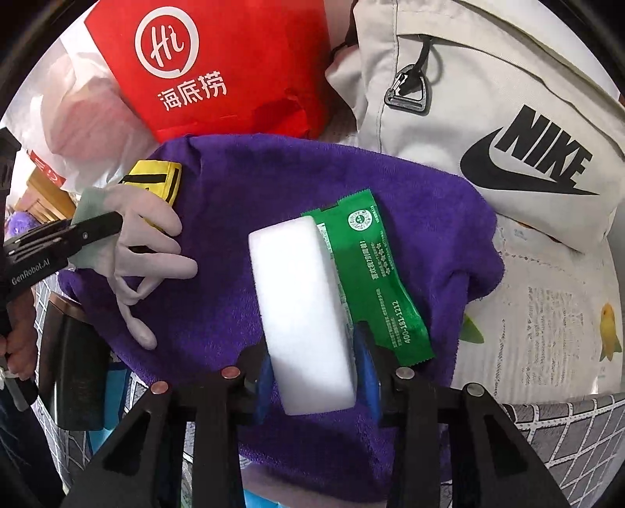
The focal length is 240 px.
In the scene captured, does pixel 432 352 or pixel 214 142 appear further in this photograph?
pixel 214 142

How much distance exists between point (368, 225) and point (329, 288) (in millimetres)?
85

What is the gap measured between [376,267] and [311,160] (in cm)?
10.2

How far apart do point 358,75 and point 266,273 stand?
0.180 meters

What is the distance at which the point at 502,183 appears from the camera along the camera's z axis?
13.0cm

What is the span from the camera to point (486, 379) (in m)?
0.118

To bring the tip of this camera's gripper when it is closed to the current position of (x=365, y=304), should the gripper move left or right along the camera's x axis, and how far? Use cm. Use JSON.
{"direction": "right", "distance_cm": 2.7}

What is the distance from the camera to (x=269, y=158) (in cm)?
19.7

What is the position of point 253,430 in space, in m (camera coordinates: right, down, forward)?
(-0.035, 0.088, 0.104)

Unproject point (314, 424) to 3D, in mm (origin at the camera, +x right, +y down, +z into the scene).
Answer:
(-2, 90, 116)

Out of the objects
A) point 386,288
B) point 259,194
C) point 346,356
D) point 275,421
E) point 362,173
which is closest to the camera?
point 346,356

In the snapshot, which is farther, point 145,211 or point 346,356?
point 145,211

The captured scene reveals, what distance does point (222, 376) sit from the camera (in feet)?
0.242

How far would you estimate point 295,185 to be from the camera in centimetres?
19.5

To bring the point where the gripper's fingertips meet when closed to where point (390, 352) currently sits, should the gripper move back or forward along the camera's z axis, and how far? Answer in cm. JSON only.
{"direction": "back", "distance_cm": 3.8}

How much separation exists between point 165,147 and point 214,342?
23.8 centimetres

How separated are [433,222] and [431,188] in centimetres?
2.6

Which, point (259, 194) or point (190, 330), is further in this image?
point (259, 194)

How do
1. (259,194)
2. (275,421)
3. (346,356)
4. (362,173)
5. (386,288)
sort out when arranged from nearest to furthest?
(346,356) < (275,421) < (386,288) < (362,173) < (259,194)

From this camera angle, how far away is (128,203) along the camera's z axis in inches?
5.51

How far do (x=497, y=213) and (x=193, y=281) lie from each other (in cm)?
25.6

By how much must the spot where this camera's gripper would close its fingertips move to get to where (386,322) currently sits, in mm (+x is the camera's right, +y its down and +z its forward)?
(38, -5, 1)

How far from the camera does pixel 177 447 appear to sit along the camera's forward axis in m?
0.049

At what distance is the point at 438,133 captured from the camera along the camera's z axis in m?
0.132

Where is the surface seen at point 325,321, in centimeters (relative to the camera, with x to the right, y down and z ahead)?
(0.3, 2.1, 9.0)

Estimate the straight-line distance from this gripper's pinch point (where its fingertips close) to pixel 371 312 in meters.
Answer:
0.033

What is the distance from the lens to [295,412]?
0.089m
